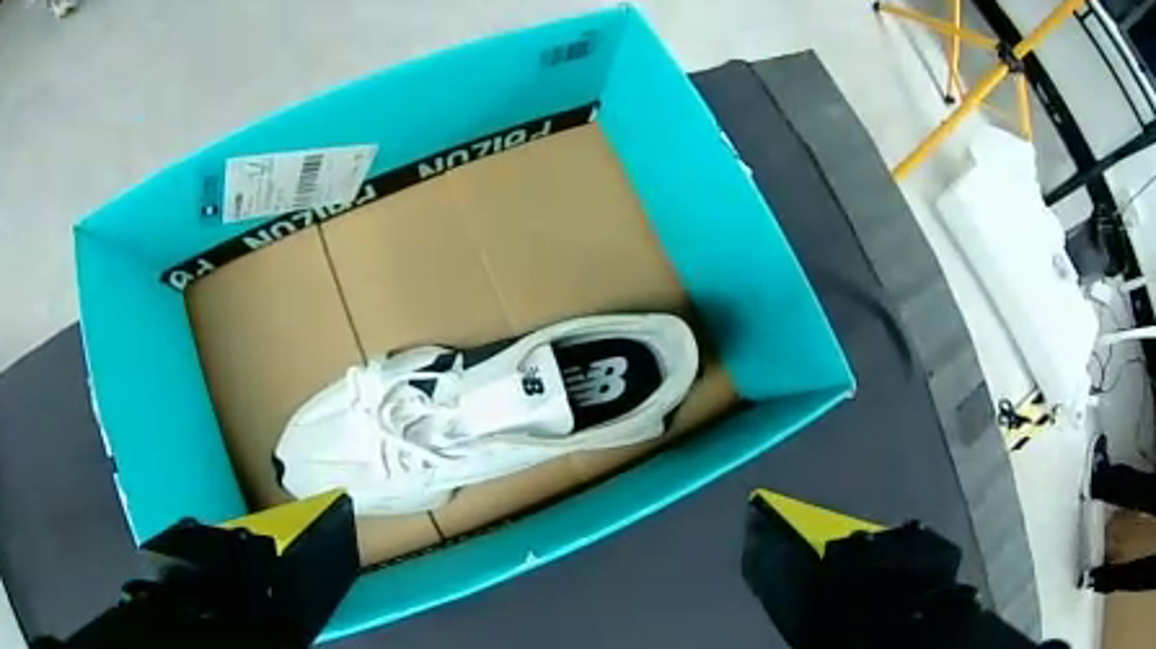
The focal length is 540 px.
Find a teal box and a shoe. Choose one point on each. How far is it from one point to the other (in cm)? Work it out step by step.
Teal box: at (722, 226), depth ≈ 33.6 cm
Shoe: at (477, 402), depth ≈ 30.7 cm
Difference in the image plane ≈ 18.6 cm
Depth difference = 33.6 - 30.7 = 2.9 cm
Total distance = sqrt(difference in the image plane^2 + depth difference^2) = sqrt(18.6^2 + 2.9^2) = 18.8 cm
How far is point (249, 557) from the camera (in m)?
0.066
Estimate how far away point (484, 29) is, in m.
1.421
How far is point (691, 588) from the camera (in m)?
0.376
